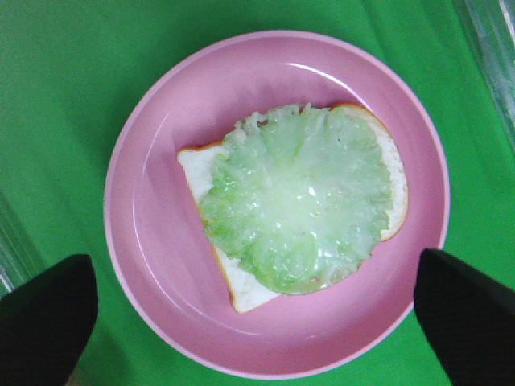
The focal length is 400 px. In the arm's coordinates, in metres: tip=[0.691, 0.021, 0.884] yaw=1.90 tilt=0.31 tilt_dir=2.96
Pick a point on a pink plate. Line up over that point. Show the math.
Pink plate: at (295, 337)
Spot straight below the gripper: (222, 210)
Offset right in the image ~ 0.050 m
Offset up in the image ~ -0.088 m
Image right, in the arm's axes = (cos(yaw), sin(yaw)) = (cos(1.90), sin(1.90)) = (-0.323, 0.946)
Image up, in the arm's axes = (-sin(yaw), cos(yaw)) = (-0.946, -0.323)
Move = offset right * image right + offset up * image up = 0.050 * (-0.323, 0.946) + (-0.088) * (-0.946, -0.323) = (0.067, 0.076) m
New position = tip + move = (0.691, 0.021) + (0.067, 0.076) = (0.758, 0.097) m
Length of the move = sqrt(0.067**2 + 0.076**2) = 0.101 m
Lined up before moving (within 0.02 m)? 0.101 >= 0.02, so no
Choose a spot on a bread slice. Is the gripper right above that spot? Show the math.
Bread slice: at (247, 293)
Spot straight below the gripper: (222, 210)
Offset right in the image ~ 0.017 m
Offset up in the image ~ -0.053 m
Image right, in the arm's axes = (cos(yaw), sin(yaw)) = (cos(1.90), sin(1.90)) = (-0.323, 0.946)
Image up, in the arm's axes = (-sin(yaw), cos(yaw)) = (-0.946, -0.323)
Move = offset right * image right + offset up * image up = 0.017 * (-0.323, 0.946) + (-0.053) * (-0.946, -0.323) = (0.045, 0.033) m
New position = tip + move = (0.691, 0.021) + (0.045, 0.033) = (0.736, 0.054) m
Length of the move = sqrt(0.045**2 + 0.033**2) = 0.056 m
Lined up (within 0.02 m)? 0.056 >= 0.02, so no
